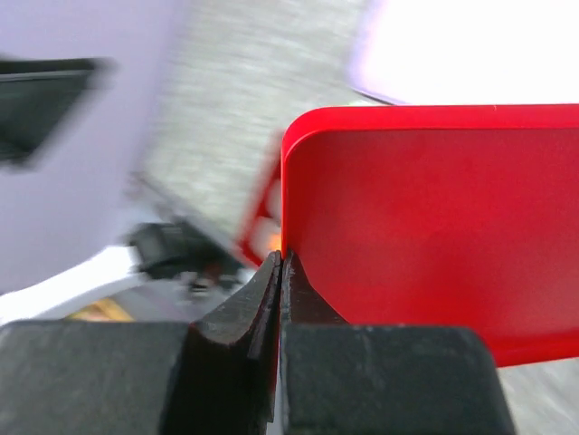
Comparing the spot at pixel (x=96, y=119) with the spot at pixel (x=431, y=222), the object at greater depth is the spot at pixel (x=96, y=119).
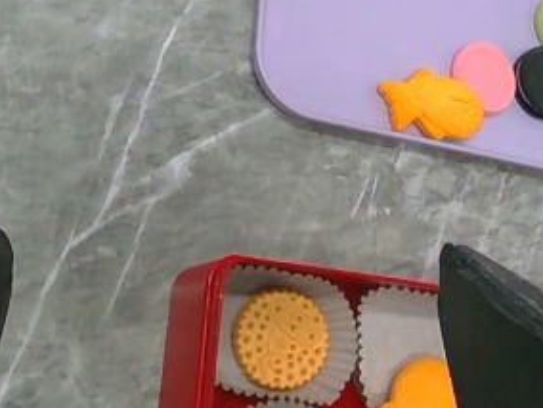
Comparing the spot at pixel (x=454, y=71) with the spot at pixel (x=67, y=184), the object at greater depth is the spot at pixel (x=454, y=71).
